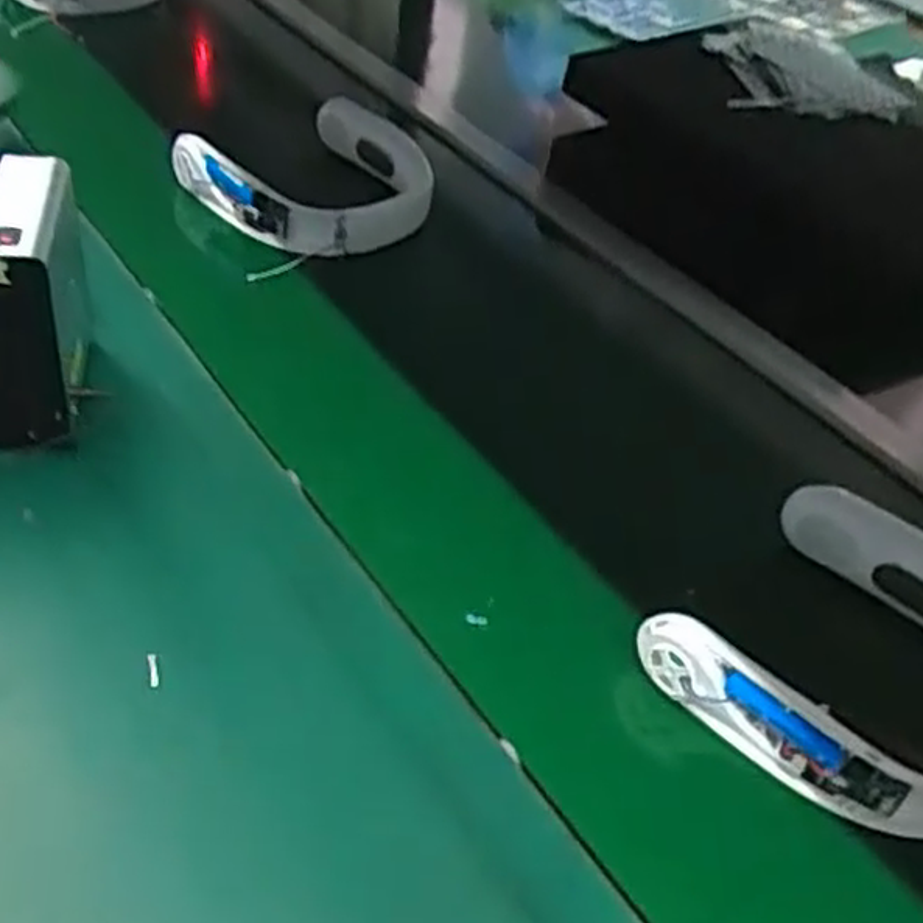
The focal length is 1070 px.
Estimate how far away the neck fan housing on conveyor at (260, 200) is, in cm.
96.8
